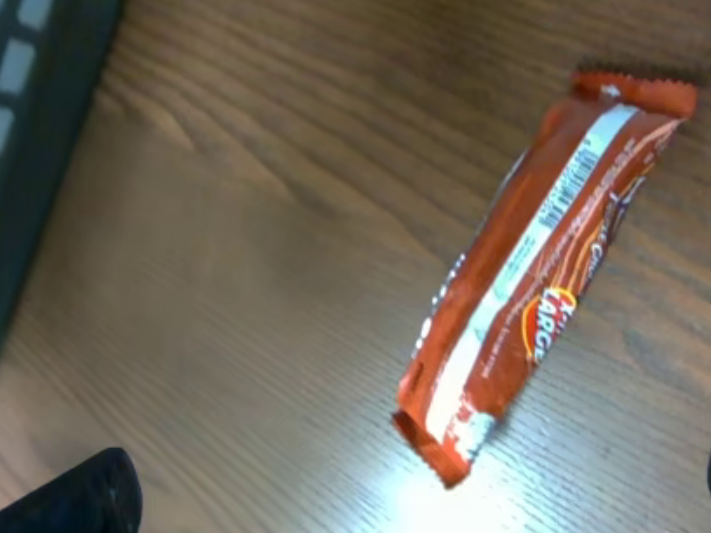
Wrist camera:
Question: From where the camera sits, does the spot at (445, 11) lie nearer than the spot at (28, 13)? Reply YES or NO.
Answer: YES

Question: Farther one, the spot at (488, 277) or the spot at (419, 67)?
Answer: the spot at (419, 67)

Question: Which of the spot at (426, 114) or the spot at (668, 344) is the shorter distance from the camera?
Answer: the spot at (668, 344)

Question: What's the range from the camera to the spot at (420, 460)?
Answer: around 10.1 inches

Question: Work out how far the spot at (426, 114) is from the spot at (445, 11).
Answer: around 1.8 inches

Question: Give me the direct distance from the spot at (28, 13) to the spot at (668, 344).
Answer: around 13.4 inches

